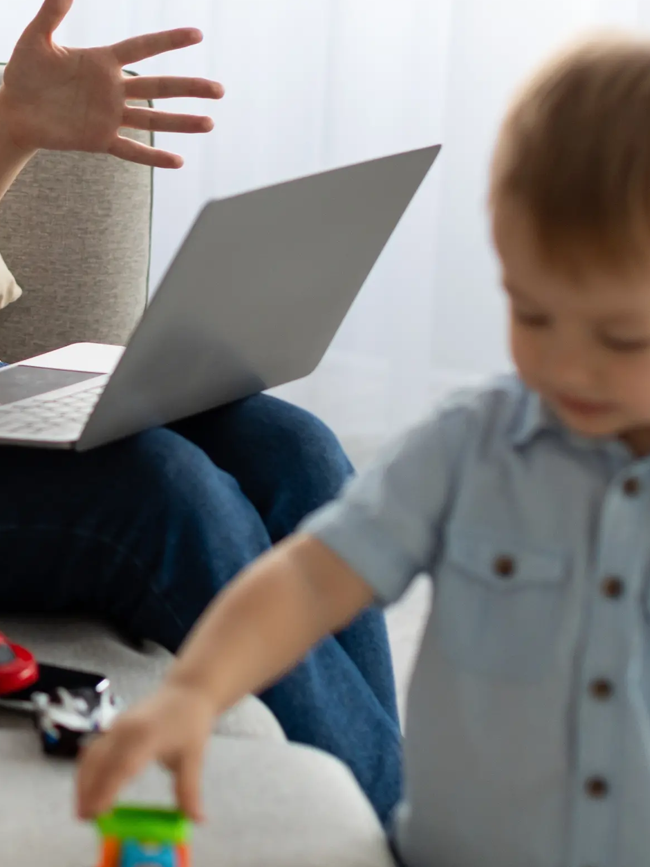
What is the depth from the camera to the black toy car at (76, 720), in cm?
113.1
